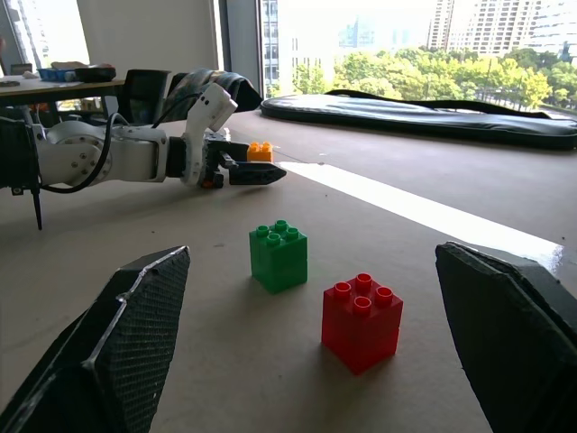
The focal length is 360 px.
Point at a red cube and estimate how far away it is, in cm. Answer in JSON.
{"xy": [361, 320], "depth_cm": 17.7}
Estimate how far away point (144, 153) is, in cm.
38.4
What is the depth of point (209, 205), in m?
0.387
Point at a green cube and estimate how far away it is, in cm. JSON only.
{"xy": [279, 257], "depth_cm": 24.5}
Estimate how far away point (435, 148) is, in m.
0.583
